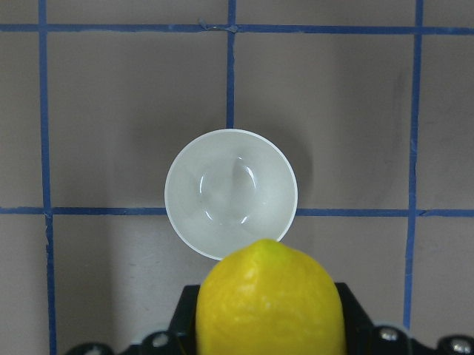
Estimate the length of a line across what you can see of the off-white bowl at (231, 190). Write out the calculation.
Real size: about 14.9 cm
Edges: (166, 211), (292, 170)
Apparent size = sqrt((292 - 166)^2 + (211 - 170)^2) = 133 px
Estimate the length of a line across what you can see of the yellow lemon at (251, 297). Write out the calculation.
Real size: about 6.0 cm
Edges: (198, 297), (338, 297)
Apparent size = 338 - 198 = 140 px
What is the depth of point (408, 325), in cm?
46.9
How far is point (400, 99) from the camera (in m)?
0.449
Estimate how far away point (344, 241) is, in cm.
46.2
